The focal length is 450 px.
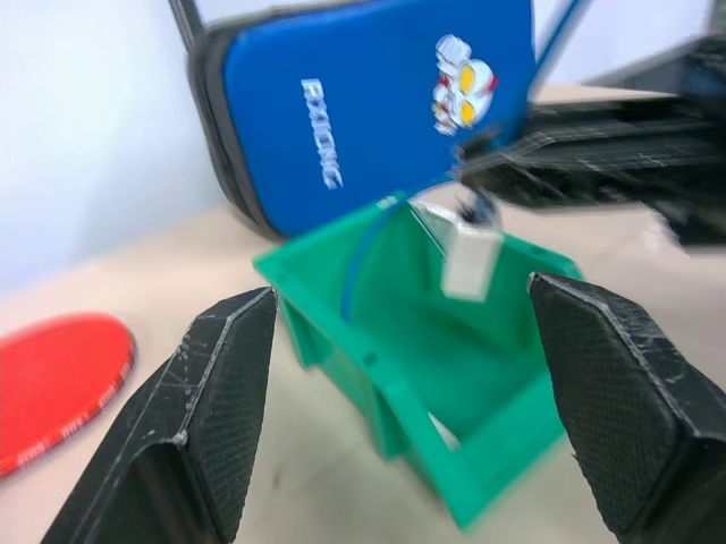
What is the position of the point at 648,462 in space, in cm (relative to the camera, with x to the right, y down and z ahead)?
(3.9, 2.6, 6.1)

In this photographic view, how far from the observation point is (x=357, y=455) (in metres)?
0.232

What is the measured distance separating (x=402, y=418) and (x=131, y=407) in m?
0.124

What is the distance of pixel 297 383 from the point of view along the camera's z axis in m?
0.282

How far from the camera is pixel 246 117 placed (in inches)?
14.07

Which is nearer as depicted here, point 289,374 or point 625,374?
point 625,374

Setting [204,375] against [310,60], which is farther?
[310,60]

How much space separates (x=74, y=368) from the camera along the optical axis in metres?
0.332

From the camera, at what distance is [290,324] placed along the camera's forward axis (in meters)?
0.266

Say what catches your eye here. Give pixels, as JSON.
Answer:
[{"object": "white coupler", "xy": [471, 258]}]

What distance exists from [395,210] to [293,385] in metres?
0.131

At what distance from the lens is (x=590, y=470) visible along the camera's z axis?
0.248 ft

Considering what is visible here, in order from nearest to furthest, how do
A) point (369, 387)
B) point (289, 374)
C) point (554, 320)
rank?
1. point (554, 320)
2. point (369, 387)
3. point (289, 374)

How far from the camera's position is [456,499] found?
15.7 cm

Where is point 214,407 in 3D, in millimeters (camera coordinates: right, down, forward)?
(-21, 19, 64)

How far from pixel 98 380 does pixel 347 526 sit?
21.8cm

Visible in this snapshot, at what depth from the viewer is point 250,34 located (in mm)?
335

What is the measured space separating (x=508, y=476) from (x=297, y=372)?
0.161 m
